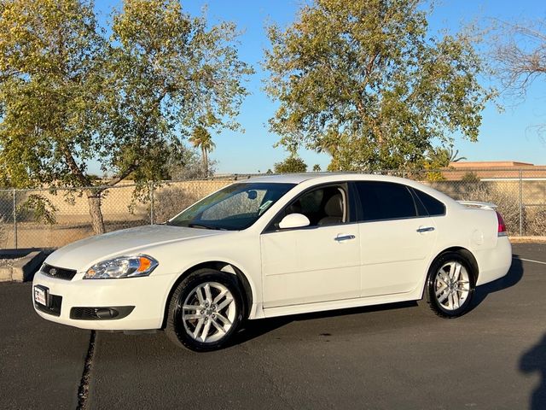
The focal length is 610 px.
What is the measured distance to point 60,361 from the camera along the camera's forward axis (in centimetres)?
541

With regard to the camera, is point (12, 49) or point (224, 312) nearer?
point (224, 312)

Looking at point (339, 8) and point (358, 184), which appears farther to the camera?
point (339, 8)

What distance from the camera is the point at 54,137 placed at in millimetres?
14688

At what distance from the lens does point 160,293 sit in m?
5.35

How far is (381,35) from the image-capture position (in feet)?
51.8

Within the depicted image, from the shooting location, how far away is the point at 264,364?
529 centimetres

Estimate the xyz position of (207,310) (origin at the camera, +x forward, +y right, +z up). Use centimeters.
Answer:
(555, -59, -96)

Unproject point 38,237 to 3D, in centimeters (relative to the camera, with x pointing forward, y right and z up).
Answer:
(2038, -783, -110)

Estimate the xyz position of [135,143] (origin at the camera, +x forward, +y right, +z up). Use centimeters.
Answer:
(1588, -359, 161)

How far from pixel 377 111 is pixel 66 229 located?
13.0 m

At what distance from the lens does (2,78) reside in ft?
51.8

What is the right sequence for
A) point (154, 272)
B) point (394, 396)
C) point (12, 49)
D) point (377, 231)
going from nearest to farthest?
1. point (394, 396)
2. point (154, 272)
3. point (377, 231)
4. point (12, 49)

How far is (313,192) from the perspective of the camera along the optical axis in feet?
21.4

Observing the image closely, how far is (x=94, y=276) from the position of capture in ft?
17.5

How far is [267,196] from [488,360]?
8.84 ft

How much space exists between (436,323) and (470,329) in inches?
15.0

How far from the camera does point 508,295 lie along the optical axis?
332 inches

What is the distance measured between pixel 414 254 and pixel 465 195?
12.4m

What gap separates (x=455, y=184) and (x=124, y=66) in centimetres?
1043

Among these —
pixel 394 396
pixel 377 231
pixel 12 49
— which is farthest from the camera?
pixel 12 49

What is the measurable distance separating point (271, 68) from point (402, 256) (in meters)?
11.3
